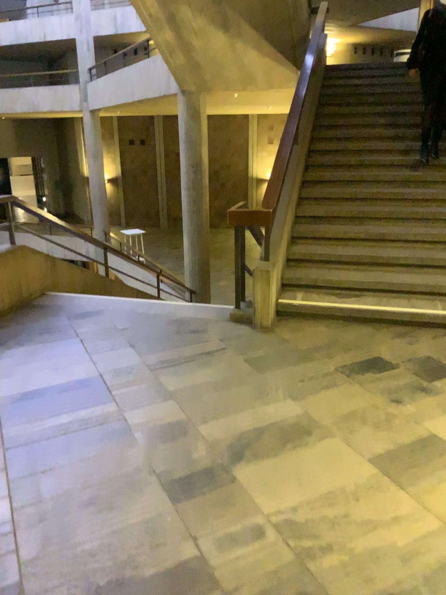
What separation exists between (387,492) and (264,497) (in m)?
0.53

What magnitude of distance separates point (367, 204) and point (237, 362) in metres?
2.43

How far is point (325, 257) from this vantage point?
450cm

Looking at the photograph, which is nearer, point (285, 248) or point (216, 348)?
point (216, 348)

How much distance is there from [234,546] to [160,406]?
42.0 inches

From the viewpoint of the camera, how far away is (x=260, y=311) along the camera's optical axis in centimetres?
377

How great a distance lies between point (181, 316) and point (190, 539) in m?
2.38

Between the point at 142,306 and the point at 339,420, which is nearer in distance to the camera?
the point at 339,420

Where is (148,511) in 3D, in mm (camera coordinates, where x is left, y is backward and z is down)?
(300, -2014, 902)

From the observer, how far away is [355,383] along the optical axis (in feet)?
9.92

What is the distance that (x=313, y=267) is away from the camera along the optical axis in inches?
175

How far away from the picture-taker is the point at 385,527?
192 centimetres

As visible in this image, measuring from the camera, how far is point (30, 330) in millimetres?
3928

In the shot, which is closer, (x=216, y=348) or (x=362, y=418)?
(x=362, y=418)

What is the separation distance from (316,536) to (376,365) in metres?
1.61

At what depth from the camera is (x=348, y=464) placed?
2.28 m

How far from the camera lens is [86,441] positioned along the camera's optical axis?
2.47 m

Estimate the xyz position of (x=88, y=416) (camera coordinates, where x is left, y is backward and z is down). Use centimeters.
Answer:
(73, -269, 68)

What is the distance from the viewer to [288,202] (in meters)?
4.04

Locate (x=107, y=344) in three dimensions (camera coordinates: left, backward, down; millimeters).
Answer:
(854, -3645, 393)

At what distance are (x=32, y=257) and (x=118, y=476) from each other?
9.63 ft

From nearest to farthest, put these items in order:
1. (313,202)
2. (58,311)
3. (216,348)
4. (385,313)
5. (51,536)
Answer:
(51,536) → (216,348) → (385,313) → (58,311) → (313,202)

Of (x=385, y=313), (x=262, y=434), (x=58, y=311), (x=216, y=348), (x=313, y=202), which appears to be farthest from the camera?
(x=313, y=202)
